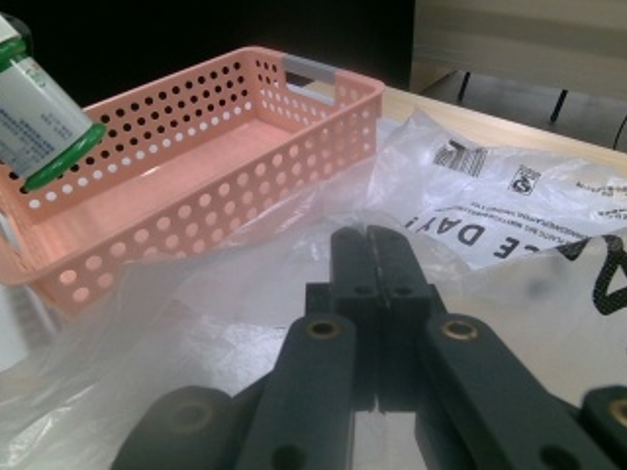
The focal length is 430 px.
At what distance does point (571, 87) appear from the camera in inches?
51.58

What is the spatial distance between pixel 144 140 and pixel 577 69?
53.07 inches

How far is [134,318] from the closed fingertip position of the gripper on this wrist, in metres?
0.201

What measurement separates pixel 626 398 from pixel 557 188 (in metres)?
0.262

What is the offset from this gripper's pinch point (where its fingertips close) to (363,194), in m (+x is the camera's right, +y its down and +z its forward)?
(0.026, -0.037, 0.210)

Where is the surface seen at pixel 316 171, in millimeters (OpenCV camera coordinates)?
(3, -50, 337)

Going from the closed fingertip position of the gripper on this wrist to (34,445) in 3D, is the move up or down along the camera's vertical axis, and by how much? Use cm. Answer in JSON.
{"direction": "down", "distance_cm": 11.1}

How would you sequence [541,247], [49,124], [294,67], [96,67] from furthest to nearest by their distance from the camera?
[96,67], [294,67], [541,247], [49,124]

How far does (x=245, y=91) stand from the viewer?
503mm

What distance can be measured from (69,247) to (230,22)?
65.8cm

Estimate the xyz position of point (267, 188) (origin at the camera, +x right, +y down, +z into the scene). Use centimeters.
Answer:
(-3.3, -3.4, 31.2)

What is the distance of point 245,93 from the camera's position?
0.505 m

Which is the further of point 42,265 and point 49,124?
point 42,265

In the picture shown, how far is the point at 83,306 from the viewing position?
10.14 inches

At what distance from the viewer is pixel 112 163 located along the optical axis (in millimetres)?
435

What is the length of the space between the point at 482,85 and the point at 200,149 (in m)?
1.831

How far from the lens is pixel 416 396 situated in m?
0.077

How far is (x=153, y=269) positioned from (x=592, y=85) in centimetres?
145.1

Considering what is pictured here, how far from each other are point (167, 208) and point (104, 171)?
211 millimetres

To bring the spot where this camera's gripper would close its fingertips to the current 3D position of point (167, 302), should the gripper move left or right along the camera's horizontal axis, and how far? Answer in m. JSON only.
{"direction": "left", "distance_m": 0.102}

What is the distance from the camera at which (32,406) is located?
252mm

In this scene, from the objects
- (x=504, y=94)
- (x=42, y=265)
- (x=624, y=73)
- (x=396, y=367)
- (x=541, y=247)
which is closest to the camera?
(x=396, y=367)

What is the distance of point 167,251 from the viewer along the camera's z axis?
0.279 metres

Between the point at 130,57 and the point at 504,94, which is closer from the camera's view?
the point at 130,57

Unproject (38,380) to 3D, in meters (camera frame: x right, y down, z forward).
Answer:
(-0.167, 0.088, 0.261)

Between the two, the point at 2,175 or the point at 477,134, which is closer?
the point at 2,175

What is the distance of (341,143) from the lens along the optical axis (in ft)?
1.122
